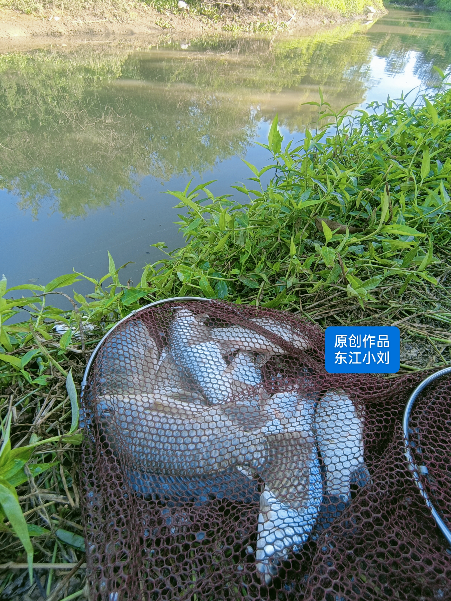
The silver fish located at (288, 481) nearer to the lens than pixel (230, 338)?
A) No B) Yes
B
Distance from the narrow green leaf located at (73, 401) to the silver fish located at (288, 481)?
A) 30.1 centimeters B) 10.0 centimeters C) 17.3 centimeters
A
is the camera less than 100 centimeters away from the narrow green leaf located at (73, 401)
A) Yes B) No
A
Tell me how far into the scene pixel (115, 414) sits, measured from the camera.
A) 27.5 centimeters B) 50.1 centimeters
B
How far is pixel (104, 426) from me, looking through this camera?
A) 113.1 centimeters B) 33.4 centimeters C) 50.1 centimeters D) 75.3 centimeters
C
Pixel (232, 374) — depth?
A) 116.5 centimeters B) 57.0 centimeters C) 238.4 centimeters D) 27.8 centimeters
B
